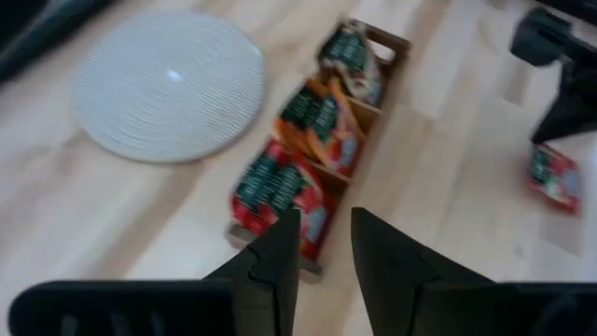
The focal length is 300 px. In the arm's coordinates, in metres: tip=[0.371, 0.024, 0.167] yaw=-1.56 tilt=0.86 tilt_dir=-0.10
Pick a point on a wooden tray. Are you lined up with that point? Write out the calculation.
Wooden tray: pixel (337, 182)
Going straight down, the gripper lands at: (286, 289)
Error right in the picture ≈ 0.035 m
Error up in the picture ≈ 0.078 m
Picture right, in the arm's axes = (cos(yaw), sin(yaw)) = (cos(-1.56), sin(-1.56)) = (0.011, -1.000)
Picture up, in the arm's axes = (-sin(yaw), cos(yaw)) = (1.000, 0.011)
Move = error right · picture right + error up · picture up = 0.035 · (0.011, -1.000) + 0.078 · (1.000, 0.011) = (0.078, -0.034) m
New position = tip + move = (0.371, 0.024) + (0.078, -0.034) = (0.449, -0.010) m
Distance to move = √(0.078² + (-0.034)²) = 0.085 m
Lined up (within 0.02 m)? 0.085 ≥ 0.02, so no
